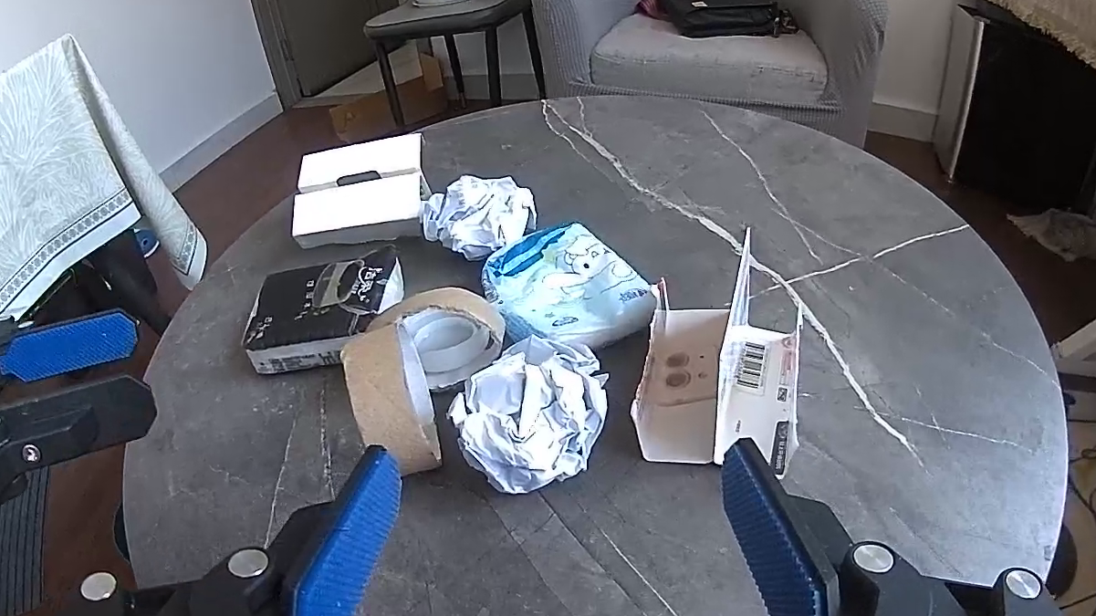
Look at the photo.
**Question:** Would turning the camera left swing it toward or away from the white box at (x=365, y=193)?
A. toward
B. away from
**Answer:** A.

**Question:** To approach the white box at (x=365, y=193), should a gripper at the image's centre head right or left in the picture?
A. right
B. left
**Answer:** B.

